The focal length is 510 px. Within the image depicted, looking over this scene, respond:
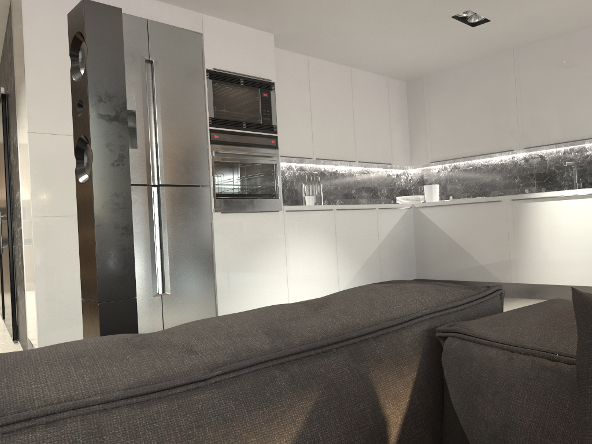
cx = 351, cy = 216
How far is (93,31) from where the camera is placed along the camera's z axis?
98 centimetres

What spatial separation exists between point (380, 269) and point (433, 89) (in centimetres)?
222

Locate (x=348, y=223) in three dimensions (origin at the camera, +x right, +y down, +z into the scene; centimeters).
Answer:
(-3, 6, 498)

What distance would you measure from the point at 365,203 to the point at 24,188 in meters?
3.56

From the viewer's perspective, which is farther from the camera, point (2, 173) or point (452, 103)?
point (452, 103)

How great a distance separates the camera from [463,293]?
0.82 m

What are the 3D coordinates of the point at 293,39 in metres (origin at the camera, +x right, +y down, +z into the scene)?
(-0.52, -1.60, 4.57)

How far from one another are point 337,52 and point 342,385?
4761 millimetres

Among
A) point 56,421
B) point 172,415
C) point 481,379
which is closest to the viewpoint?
point 56,421

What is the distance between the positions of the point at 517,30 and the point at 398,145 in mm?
1867

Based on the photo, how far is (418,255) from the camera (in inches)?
224

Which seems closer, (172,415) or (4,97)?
(172,415)

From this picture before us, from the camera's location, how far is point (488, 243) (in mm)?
5085

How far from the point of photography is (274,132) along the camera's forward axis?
14.4 feet

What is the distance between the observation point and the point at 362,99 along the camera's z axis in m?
5.60

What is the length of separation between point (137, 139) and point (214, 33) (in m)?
1.10

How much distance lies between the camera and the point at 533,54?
5072 millimetres

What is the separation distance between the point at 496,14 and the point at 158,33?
2.71 meters

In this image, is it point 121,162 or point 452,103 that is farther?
point 452,103

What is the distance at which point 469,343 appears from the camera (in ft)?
2.12

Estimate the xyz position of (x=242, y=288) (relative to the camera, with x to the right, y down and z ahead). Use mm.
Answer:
(-876, 575, 4070)

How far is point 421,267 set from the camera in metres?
5.67

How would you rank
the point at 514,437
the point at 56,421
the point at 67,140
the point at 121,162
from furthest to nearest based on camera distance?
the point at 67,140
the point at 121,162
the point at 514,437
the point at 56,421
